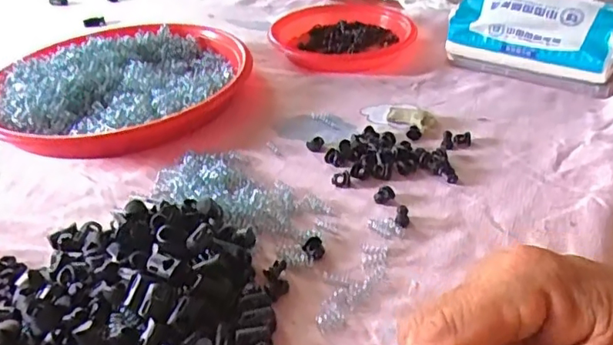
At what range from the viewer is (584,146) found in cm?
43.5

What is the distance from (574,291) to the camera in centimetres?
18.9

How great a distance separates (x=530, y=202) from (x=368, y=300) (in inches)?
5.73

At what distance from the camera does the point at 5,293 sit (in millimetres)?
339

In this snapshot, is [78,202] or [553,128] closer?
[78,202]

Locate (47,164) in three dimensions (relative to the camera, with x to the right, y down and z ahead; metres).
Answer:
(-0.214, -0.007, 0.465)

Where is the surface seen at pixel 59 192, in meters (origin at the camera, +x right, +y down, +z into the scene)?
(-0.190, 0.015, 0.433)

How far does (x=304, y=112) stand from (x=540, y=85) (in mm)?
244

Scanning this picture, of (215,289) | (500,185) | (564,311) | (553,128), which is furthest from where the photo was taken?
(553,128)

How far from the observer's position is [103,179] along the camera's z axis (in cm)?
44.2

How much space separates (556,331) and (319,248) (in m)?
0.184

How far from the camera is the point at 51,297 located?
0.316 m

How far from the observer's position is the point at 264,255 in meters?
0.359

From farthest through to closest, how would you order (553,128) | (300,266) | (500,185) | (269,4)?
(269,4) > (553,128) > (500,185) > (300,266)

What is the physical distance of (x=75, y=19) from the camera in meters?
0.772

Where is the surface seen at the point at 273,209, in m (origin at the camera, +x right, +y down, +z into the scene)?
(-0.023, 0.026, 0.391)

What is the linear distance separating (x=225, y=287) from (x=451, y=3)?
1.994 feet

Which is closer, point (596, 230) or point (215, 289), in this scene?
point (215, 289)

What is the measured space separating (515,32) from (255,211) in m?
0.344

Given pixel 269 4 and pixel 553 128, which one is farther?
pixel 269 4

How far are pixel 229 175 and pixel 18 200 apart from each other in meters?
0.160

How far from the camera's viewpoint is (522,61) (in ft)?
1.820

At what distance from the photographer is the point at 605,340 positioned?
0.185m
